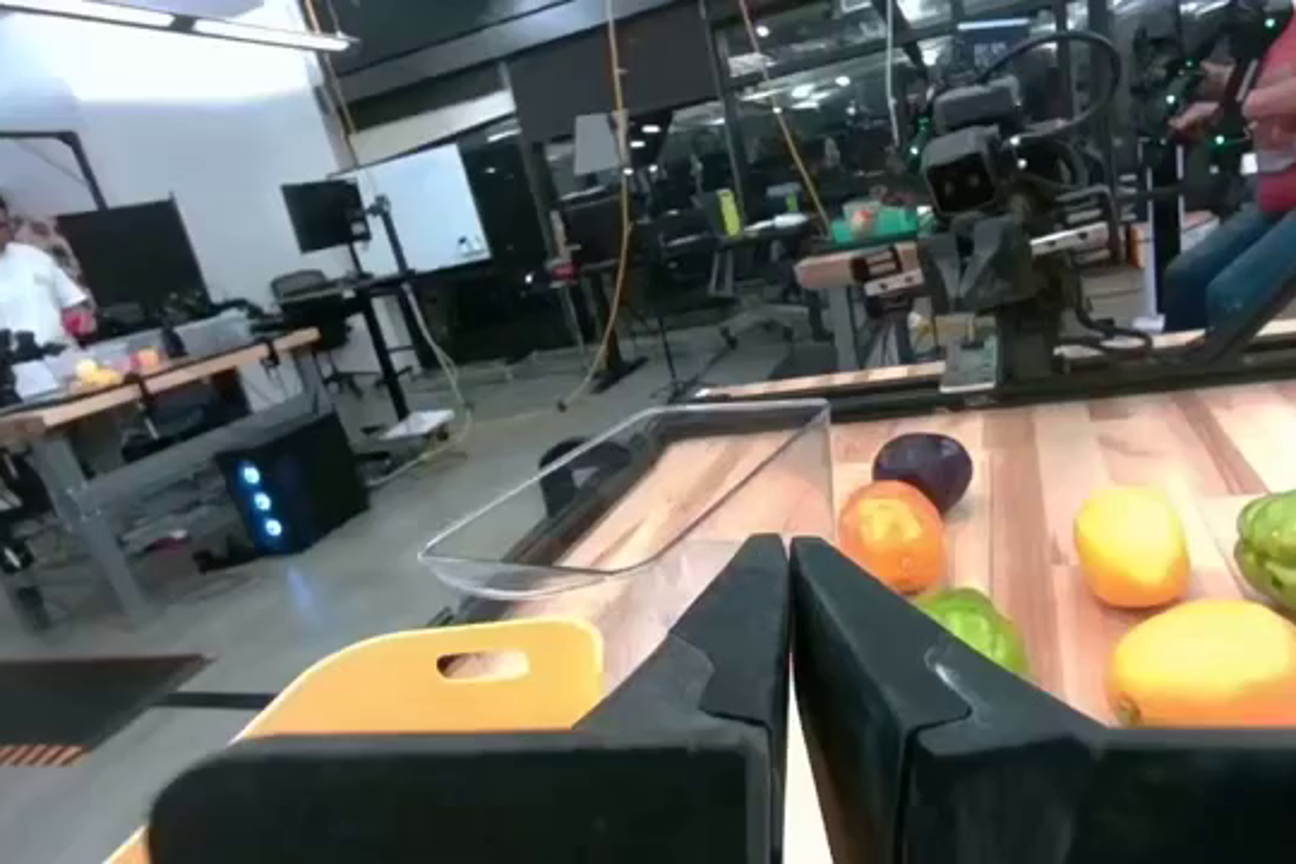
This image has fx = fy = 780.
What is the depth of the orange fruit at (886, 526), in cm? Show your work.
True size ≈ 6.8 cm
Opposite edges: (854, 494), (939, 579)
Apparent size = √((939 - 854)² + (579 - 494)²) = 120 px
Distance from the camera = focal length · true size / apparent size = 780 · 6.8 / 120 = 44.2 cm
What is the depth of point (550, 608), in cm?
35.1
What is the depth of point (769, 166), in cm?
411.2
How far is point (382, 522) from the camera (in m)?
3.498
